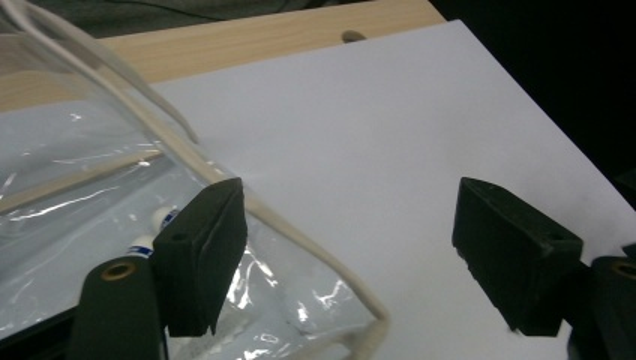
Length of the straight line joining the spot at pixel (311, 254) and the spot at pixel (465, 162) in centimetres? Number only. 27.0
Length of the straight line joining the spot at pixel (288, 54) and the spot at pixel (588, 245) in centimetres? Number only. 51.1
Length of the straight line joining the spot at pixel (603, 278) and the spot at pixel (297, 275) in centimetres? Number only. 27.9
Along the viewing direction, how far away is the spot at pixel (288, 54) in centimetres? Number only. 48.2
